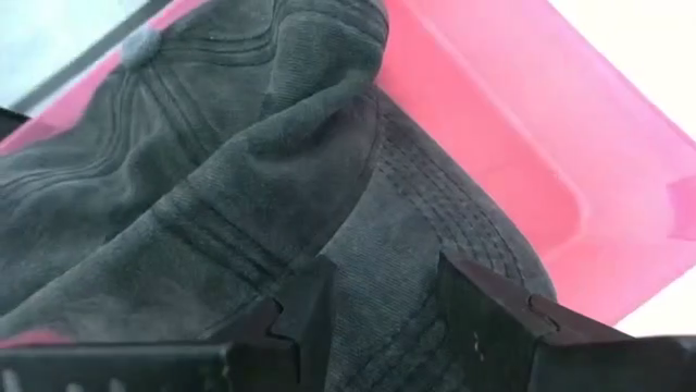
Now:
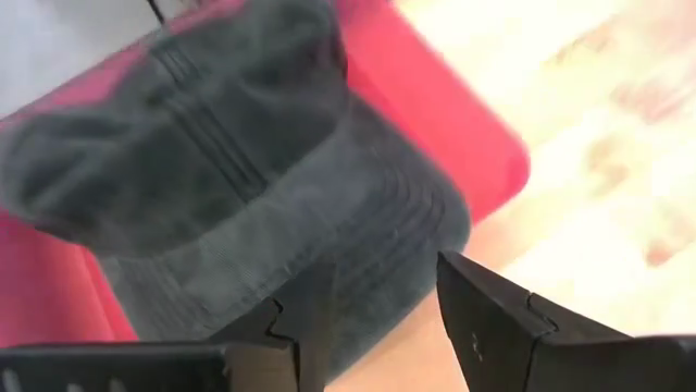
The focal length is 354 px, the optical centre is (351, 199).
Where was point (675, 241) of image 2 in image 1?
out of view
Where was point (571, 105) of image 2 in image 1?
out of view
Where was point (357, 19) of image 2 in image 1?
out of view
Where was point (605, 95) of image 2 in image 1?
out of view
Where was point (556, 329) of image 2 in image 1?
on the gripper
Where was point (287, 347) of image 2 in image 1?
on the gripper
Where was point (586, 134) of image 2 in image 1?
out of view
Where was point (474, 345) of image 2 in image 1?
on the gripper
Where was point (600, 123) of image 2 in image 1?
out of view
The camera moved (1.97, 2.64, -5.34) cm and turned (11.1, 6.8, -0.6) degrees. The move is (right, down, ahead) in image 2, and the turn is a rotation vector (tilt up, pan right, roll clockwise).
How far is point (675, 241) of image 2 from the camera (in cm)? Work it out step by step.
In image 1: out of view, so can't triangulate
Estimated depth ~ 20.4 cm
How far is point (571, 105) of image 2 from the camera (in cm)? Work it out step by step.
In image 1: out of view, so can't triangulate
Estimated depth ~ 23.6 cm
